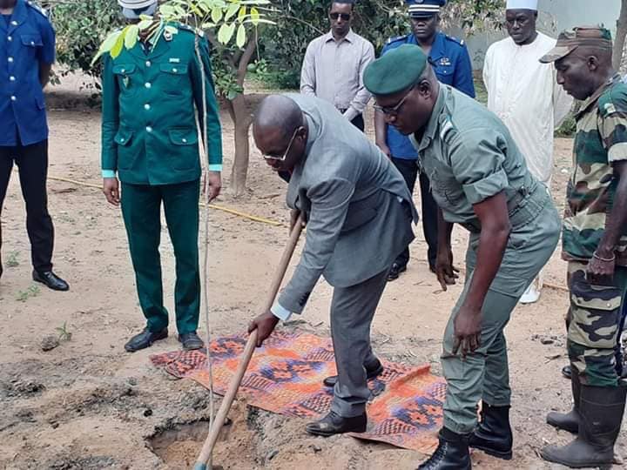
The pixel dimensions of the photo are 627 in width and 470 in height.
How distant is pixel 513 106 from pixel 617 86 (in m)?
1.94

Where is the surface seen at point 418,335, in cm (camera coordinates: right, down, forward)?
(67, 65, 510)

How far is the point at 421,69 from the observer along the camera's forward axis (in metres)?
2.86

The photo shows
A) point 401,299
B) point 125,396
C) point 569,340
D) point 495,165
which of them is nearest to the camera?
point 495,165

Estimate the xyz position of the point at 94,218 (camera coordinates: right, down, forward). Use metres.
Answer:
(-2.07, -0.16, 7.49)

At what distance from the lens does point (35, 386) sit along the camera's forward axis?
4.24 meters

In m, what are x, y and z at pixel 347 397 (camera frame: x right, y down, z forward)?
(0.16, 0.76, 3.71)

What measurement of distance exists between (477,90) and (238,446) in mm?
12512

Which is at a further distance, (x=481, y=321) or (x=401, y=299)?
(x=401, y=299)

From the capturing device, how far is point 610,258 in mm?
3232

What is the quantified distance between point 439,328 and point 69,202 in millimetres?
4391

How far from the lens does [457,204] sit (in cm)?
306

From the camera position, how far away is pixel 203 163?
8.02 metres

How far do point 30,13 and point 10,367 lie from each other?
2490 mm

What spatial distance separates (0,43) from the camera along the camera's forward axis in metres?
5.32

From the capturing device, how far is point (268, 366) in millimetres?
4492

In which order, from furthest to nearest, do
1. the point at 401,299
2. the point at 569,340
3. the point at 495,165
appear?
the point at 401,299, the point at 569,340, the point at 495,165

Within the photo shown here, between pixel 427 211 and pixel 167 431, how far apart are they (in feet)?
8.75

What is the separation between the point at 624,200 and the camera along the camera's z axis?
3141mm

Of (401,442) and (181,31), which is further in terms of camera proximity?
(181,31)

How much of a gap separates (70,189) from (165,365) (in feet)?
14.7

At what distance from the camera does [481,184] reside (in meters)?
2.78

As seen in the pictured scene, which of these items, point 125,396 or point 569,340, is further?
point 125,396
